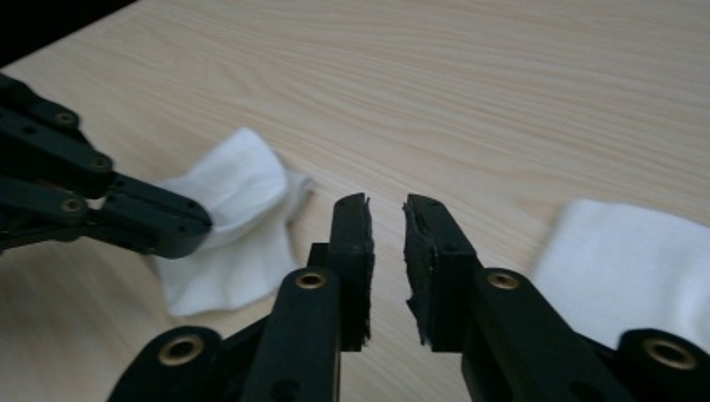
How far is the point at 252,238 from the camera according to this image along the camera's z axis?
18.8cm

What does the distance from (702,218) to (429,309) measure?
163mm

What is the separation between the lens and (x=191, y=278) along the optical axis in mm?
180

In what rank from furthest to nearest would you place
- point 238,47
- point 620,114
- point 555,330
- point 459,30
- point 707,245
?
point 238,47
point 459,30
point 620,114
point 707,245
point 555,330

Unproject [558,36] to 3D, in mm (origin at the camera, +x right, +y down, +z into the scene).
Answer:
(150, -121, 266)

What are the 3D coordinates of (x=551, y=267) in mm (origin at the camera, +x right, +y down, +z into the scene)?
(76, 26, 140)

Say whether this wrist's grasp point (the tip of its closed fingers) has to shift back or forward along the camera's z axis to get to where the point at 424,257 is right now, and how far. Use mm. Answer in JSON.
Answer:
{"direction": "back", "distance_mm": 32}

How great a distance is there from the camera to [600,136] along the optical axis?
20.0 cm

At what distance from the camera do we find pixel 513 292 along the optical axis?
6.7cm

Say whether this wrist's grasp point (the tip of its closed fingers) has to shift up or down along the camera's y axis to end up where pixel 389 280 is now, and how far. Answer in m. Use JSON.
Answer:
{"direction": "down", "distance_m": 0.030}

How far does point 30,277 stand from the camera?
19.6cm

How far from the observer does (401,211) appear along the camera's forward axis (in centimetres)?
18.7

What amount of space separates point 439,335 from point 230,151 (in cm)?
16.9

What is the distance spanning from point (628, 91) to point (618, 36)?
65 mm

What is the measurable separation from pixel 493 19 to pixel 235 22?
0.243m

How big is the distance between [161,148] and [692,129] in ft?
1.047

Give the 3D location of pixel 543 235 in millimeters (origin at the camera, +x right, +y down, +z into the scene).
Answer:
(87, 16, 167)

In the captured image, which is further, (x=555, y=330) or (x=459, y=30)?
(x=459, y=30)

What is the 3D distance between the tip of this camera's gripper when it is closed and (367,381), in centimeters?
6.9

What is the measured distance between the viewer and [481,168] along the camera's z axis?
0.649ft

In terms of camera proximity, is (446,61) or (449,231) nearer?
(449,231)

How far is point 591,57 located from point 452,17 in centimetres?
11.3

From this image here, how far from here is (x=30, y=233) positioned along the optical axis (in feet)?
0.407

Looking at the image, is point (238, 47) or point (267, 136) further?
point (238, 47)

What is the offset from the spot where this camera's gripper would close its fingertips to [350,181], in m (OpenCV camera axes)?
(-0.011, -0.017, 0.093)

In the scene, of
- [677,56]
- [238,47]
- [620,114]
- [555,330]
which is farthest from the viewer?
[238,47]

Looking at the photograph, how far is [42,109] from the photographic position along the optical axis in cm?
14.1
